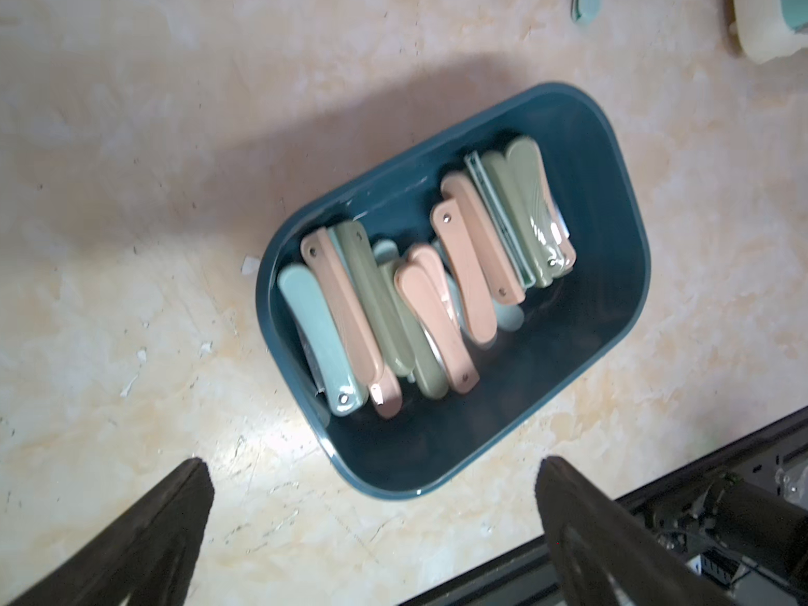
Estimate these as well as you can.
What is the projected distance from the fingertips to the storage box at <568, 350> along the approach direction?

13.4 centimetres

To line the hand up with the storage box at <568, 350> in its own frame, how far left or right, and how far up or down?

13.9 centimetres to the right; 5.8 centimetres down

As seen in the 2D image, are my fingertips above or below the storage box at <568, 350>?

below

